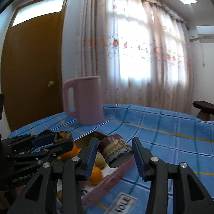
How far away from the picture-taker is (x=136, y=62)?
1.169 meters

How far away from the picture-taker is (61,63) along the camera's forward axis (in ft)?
3.163

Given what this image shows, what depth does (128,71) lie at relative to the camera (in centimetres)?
116.7

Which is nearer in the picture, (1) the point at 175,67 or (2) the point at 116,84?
(2) the point at 116,84

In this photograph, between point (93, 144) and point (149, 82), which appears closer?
point (93, 144)

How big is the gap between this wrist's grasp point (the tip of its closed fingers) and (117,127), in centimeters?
28.5

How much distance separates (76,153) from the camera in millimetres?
206

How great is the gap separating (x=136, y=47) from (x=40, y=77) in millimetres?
1175

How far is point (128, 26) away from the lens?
993mm

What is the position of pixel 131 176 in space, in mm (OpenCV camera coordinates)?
(51, 151, 179)

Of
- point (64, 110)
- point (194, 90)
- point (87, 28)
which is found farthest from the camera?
point (194, 90)

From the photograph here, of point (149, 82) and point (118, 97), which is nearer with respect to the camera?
point (118, 97)

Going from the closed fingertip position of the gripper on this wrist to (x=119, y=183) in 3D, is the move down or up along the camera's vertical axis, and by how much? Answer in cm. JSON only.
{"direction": "down", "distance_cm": 11.4}

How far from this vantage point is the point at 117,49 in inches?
39.45

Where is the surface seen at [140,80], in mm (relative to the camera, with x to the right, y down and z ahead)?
(428, -347, 1235)

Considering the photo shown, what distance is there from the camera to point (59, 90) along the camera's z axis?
3.364ft

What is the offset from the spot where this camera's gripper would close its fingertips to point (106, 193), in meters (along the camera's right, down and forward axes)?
(-0.015, 0.121, 0.015)

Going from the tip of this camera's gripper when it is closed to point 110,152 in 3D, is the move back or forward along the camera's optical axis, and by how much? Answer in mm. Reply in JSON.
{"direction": "back", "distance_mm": 29}

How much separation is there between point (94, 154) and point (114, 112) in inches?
16.25

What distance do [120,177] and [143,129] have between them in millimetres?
237

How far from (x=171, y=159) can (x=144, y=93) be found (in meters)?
1.182

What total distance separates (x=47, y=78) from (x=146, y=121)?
3.378 feet

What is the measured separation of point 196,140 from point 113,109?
1.351 feet

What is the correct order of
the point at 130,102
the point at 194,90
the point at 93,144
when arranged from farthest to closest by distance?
the point at 194,90 > the point at 130,102 > the point at 93,144

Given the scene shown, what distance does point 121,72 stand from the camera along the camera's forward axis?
110.8 centimetres

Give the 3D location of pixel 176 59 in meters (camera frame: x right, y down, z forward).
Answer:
(1.264, -0.910, 1.398)

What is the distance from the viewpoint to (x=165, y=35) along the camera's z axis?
1173mm
